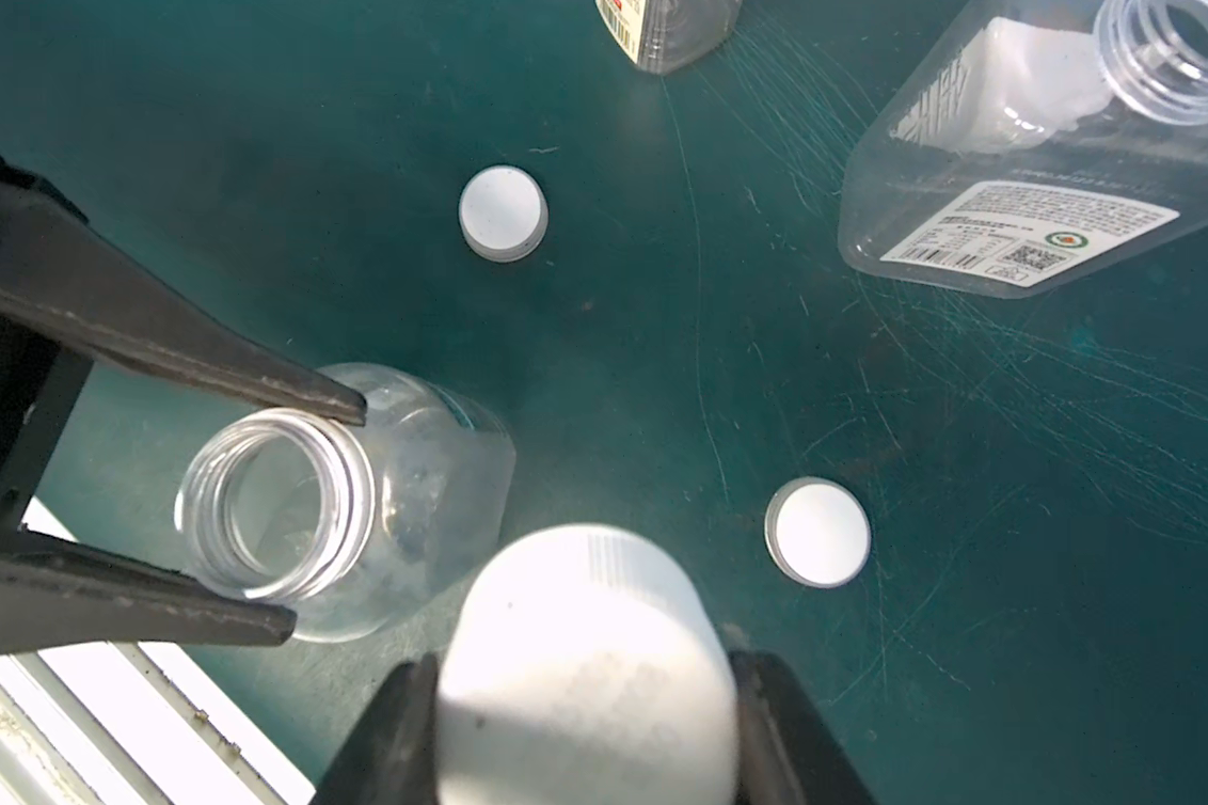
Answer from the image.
**Which of the round white plastic cap at (x=498, y=201) or the large white cap at (x=584, y=677) could the wrist camera touch with a longer straight move? Return JSON.**
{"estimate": "the round white plastic cap"}

**Which of the large white cap at (x=584, y=677) or the round white plastic cap at (x=498, y=201) would a ball rolled straight from the camera at constant speed hit first, if aimed at each in turn? Return JSON.**
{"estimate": "the large white cap"}

